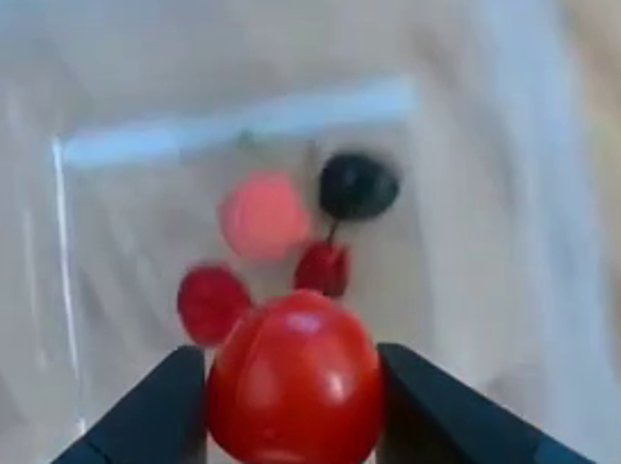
**Tap the dark berry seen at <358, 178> on its right side, camera view. Does the dark berry end up farther or closer, relative to the pink ball?
A. farther
B. closer**
B

**Which way would a fan aimed from the dark berry at the pink ball push the air, left or right as seen by the camera?
A. left
B. right**
A

**If fog creeps into the image from the bottom edge, which of the dark berry or the small red cherry seen at <321, 271> is swallowed first?
A. the dark berry
B. the small red cherry**
B

